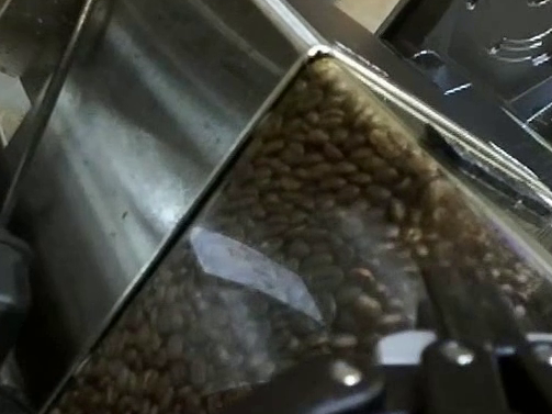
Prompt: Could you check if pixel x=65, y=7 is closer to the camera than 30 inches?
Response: Yes

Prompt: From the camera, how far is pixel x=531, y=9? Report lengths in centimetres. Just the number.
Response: 70.6

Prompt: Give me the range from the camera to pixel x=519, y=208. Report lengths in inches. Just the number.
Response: 9.9

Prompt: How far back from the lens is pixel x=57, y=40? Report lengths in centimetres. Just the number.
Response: 52.0

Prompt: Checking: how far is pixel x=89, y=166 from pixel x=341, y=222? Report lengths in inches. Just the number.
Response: 6.2

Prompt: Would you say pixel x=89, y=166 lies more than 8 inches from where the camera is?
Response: Yes

